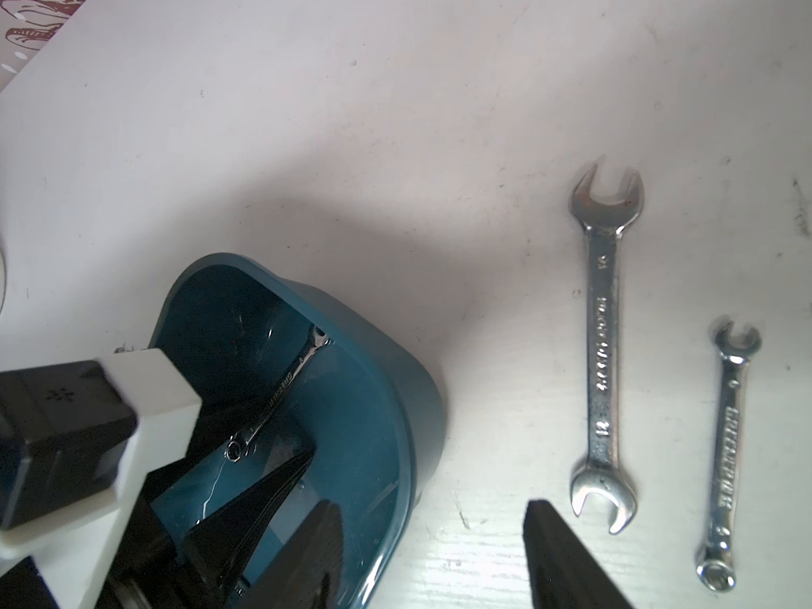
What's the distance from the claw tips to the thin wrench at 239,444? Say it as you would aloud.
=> Eight inches.
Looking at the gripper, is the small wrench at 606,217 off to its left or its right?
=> Right.
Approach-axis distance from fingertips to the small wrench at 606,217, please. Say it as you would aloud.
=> Four inches.
